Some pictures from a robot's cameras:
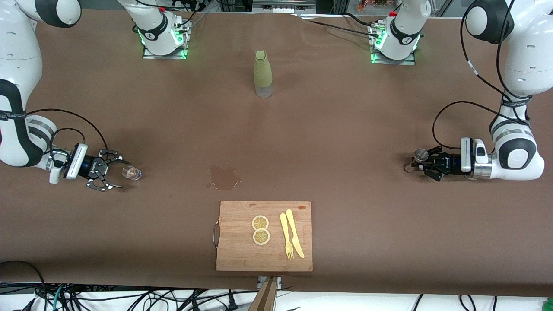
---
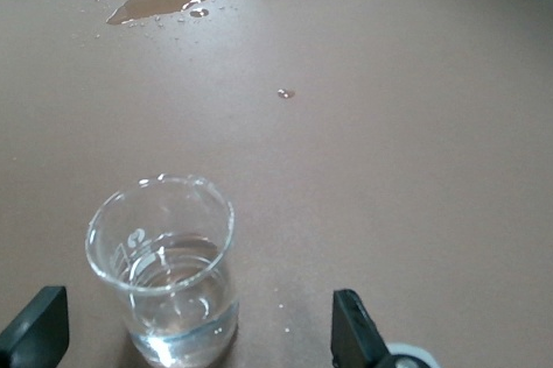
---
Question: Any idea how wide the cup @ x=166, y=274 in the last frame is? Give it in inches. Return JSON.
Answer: {"value_in": 2.1}

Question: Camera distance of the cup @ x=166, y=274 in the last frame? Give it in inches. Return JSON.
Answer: {"value_in": 7.9}

